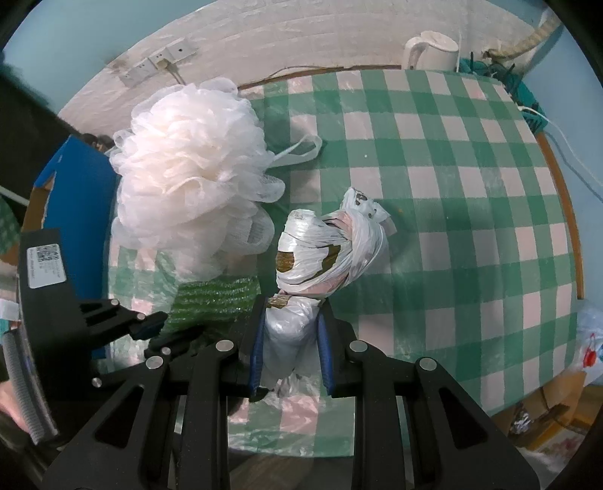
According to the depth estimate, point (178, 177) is 13.8 cm from the camera.
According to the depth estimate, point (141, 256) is 23.0 cm from the camera.
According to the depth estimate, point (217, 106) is 14.1 cm from the camera.
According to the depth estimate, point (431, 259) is 18.1 cm from the camera.
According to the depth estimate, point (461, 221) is 18.0 cm from the camera.
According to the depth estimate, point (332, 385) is 6.4 cm from the camera.
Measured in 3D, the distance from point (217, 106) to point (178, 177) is 6.0 cm.
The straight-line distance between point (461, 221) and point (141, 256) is 34.2 cm.
